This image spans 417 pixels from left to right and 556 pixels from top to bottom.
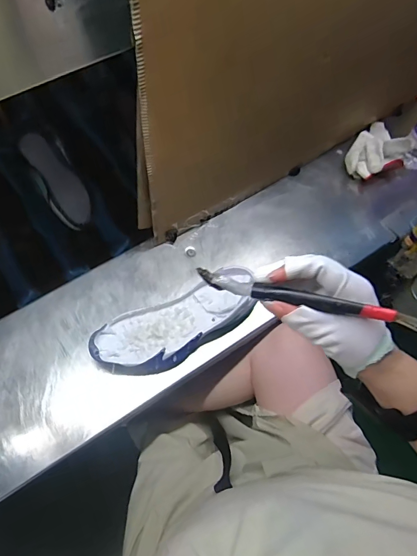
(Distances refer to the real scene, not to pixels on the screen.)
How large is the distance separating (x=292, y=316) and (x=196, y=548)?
19.5 cm

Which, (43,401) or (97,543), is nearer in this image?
(43,401)

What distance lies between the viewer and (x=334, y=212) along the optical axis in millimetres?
728

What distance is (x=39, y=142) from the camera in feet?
2.209

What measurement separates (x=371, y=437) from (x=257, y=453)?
17.3 cm

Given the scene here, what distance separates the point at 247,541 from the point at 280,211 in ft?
1.848

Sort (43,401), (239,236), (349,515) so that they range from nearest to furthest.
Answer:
1. (349,515)
2. (43,401)
3. (239,236)

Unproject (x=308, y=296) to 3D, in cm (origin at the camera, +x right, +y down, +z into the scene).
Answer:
(8.4, 1.8, 33.4)

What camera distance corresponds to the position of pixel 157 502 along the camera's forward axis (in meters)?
0.492

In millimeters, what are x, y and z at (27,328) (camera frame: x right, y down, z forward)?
(-281, 79, 548)

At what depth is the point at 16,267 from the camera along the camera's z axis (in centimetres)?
65.8

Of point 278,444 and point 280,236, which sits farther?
point 280,236

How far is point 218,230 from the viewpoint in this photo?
67.7 centimetres

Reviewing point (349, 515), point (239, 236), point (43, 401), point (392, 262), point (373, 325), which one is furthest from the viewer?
point (392, 262)

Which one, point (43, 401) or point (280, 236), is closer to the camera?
point (43, 401)

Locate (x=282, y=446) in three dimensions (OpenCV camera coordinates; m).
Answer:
(0.102, 0.241, 0.523)

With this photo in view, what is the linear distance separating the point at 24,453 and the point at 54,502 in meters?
0.174

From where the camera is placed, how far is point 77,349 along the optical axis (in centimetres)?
54.4

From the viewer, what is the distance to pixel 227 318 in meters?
0.558

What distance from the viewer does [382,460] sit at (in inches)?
22.13

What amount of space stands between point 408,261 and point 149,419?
1.846 ft

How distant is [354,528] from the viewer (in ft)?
0.807

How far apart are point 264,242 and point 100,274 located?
0.288 m
